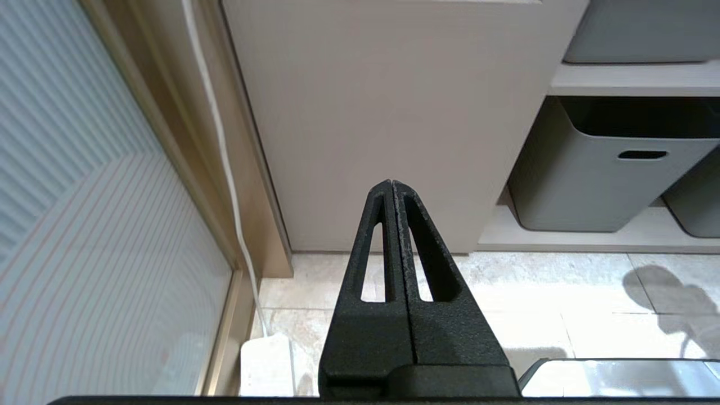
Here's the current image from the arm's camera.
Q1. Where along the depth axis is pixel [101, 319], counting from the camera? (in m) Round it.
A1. 0.34 m or so.

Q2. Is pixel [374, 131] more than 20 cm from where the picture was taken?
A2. Yes.

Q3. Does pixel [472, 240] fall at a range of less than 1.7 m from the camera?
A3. Yes.

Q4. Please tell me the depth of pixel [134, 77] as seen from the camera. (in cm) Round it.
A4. Depth: 36 cm.

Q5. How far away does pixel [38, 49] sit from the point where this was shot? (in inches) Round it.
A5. Close to 10 in.

